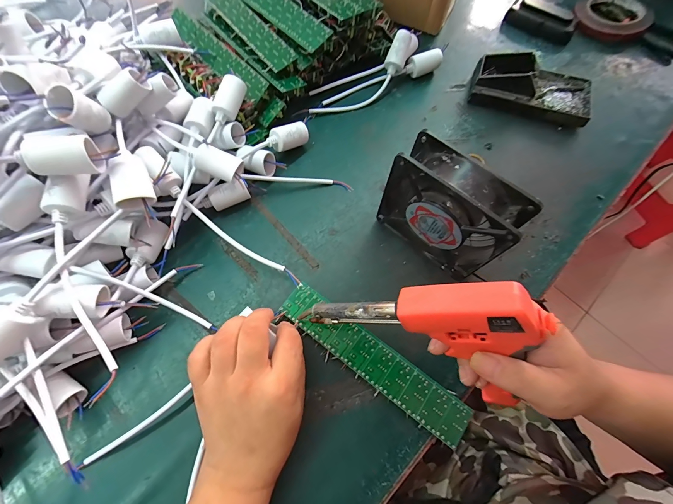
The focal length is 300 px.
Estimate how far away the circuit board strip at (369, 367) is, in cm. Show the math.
Endpoints: (288, 296), (464, 431)
Real size ≈ 21.4 cm
Apparent size = √((464 - 288)² + (431 - 296)²) = 222 px
Distance from the camera = focal length × real size / apparent size = 300 × 21.4 / 222 = 28.9 cm
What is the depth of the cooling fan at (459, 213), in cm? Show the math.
Endpoints: (395, 156), (518, 243)
Real size ≈ 15.0 cm
Apparent size = √((518 - 395)² + (243 - 156)²) = 151 px
Distance from the camera = focal length × real size / apparent size = 300 × 15.0 / 151 = 29.8 cm
